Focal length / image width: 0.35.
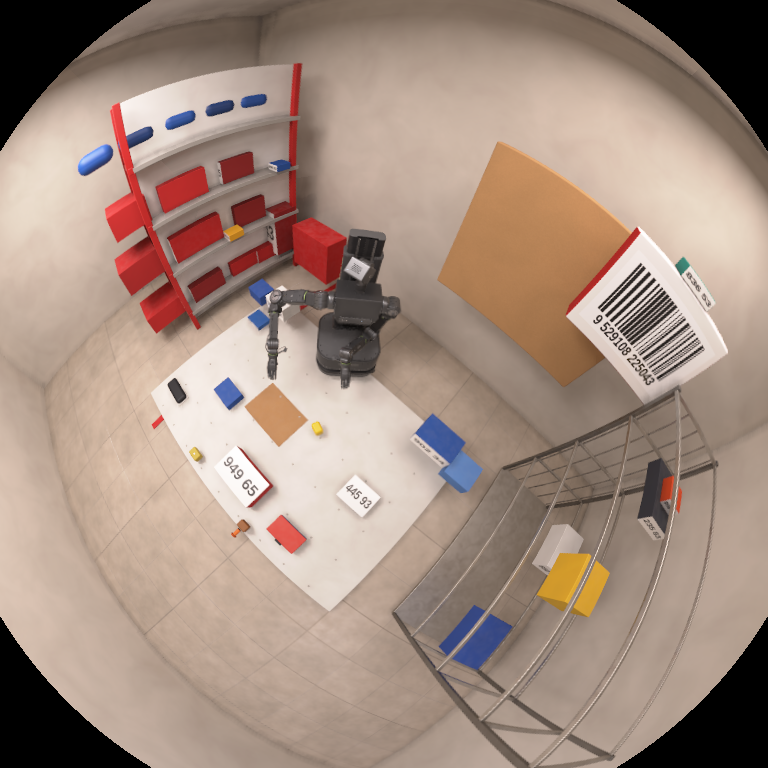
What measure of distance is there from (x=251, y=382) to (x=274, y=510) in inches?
36.70

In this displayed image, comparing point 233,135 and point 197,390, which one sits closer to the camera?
point 233,135

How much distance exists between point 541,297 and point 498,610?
213.2 centimetres

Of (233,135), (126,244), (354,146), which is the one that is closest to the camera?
(233,135)

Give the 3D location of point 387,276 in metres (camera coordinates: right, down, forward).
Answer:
(0.030, -0.924, 2.202)

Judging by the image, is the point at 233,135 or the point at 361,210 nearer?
the point at 233,135

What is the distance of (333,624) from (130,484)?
1.771m

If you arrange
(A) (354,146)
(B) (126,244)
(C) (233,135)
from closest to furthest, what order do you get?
1. (C) (233,135)
2. (A) (354,146)
3. (B) (126,244)

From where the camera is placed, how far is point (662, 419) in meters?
1.117

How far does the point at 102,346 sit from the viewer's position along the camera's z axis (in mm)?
1670

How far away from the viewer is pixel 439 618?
4.305 feet

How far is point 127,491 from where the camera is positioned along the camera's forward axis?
1265 mm

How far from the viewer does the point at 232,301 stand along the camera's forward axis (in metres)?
2.158

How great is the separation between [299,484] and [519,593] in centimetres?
187.1

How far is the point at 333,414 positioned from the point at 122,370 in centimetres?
206.8

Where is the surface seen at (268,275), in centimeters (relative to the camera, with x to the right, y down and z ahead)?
(-114.4, -107.4, 236.5)

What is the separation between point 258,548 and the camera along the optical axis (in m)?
1.360

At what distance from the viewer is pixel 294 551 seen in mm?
1349

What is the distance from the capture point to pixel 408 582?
1441 millimetres

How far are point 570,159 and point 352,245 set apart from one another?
1.240m

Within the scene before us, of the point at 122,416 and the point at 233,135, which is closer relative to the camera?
the point at 233,135

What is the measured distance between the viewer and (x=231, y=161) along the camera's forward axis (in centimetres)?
118.6

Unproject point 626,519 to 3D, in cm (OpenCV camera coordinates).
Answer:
(189.5, 105.9, 131.3)
